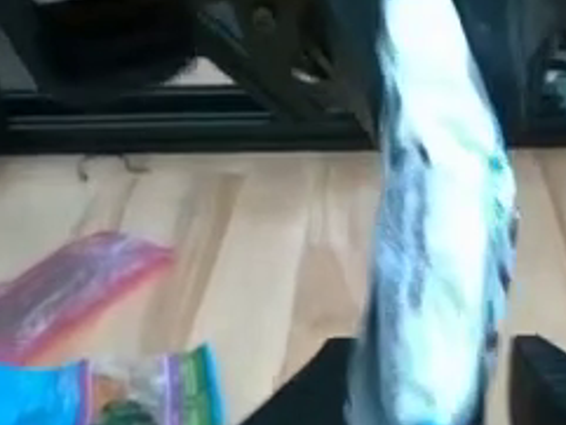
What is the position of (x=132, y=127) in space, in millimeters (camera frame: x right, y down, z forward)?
(-97, -55, 525)

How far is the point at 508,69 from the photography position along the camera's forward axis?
108 mm

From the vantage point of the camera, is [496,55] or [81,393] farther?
[81,393]

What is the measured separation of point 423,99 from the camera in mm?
96

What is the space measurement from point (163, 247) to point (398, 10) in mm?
325

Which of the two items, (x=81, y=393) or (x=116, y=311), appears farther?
(x=116, y=311)

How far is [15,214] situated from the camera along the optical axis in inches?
18.57

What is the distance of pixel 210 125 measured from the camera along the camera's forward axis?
20.36 inches

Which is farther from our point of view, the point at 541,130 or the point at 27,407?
the point at 541,130

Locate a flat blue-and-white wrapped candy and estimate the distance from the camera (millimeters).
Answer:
(433, 278), 82 millimeters

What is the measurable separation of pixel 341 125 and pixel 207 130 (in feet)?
0.291

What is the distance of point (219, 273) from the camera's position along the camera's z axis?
0.400 m

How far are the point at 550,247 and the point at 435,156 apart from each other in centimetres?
32.6

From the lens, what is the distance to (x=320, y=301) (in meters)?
0.370

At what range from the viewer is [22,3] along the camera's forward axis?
0.177m

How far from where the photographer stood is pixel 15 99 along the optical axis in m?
0.551

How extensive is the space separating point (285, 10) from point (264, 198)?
0.304 metres

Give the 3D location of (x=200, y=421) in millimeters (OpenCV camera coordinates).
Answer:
(-31, 82, 302)
